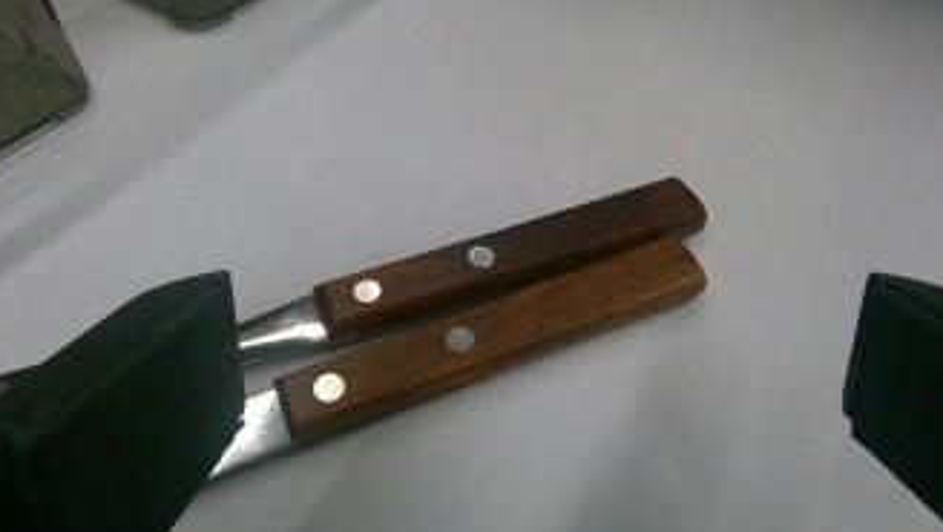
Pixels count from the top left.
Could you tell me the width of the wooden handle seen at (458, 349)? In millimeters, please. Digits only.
14
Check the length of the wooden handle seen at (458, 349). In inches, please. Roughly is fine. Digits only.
4
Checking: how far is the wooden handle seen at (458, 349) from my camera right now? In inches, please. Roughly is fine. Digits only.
5
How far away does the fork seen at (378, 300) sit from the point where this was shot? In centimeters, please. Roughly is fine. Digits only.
13
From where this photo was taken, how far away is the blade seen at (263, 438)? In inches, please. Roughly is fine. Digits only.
5
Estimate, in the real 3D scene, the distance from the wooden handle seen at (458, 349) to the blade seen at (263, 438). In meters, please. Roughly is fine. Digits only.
0.04
